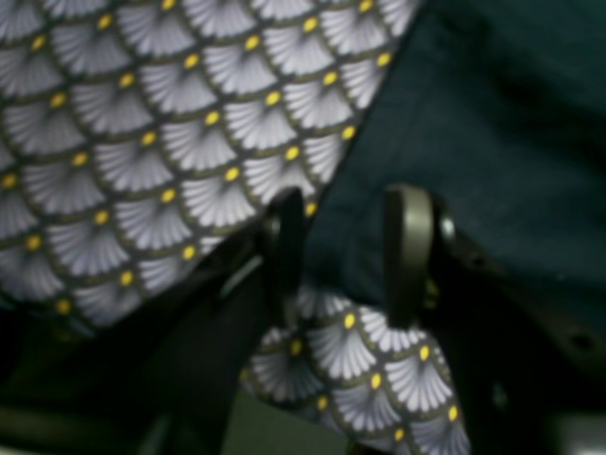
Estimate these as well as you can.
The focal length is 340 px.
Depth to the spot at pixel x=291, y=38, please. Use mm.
162
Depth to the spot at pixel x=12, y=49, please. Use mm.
162
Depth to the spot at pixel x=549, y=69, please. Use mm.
158
